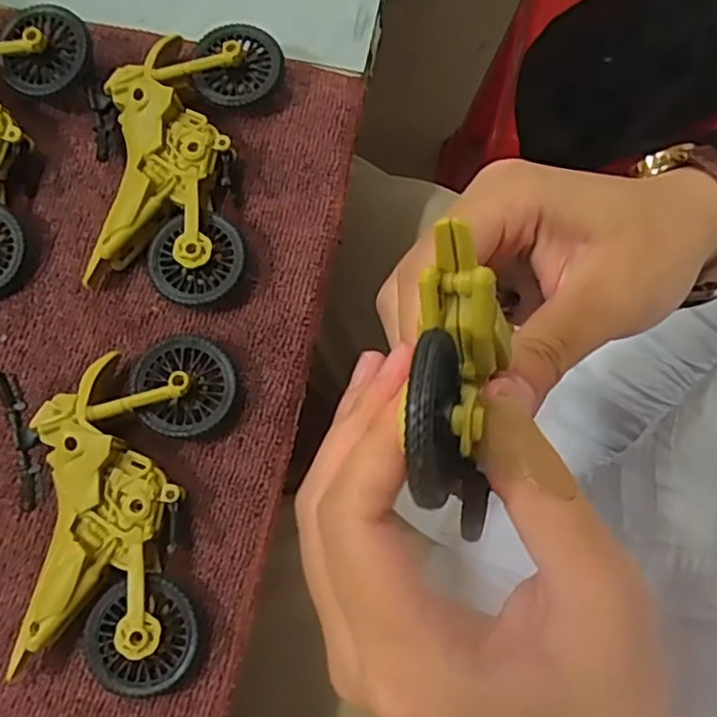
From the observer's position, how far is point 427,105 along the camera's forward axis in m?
1.303

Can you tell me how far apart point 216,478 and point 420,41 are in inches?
45.36

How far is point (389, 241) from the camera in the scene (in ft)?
1.539

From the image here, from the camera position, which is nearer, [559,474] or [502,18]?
[559,474]

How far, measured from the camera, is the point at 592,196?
0.632ft

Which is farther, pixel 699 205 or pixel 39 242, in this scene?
pixel 39 242

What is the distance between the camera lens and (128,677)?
0.703ft

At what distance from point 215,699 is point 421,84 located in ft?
4.055

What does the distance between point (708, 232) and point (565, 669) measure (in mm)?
138

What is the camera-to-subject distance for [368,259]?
0.464 metres

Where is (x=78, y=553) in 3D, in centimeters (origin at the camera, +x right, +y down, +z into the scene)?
(-9.0, 6.2, 21.2)

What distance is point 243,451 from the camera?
241mm

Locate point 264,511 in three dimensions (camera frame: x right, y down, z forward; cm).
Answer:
(-3.3, 5.5, 23.7)

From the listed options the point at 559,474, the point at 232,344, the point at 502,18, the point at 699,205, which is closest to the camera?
the point at 559,474

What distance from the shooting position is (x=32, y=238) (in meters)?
0.259

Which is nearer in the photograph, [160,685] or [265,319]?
[160,685]

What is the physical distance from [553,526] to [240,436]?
5.05 inches

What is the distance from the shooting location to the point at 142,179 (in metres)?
0.246

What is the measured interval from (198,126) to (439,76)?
111.6cm

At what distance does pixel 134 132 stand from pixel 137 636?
18.2 cm

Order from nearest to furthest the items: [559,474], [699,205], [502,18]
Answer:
1. [559,474]
2. [699,205]
3. [502,18]

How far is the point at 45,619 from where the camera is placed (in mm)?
208

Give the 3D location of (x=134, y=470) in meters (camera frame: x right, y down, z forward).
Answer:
(-0.076, 0.038, 0.226)
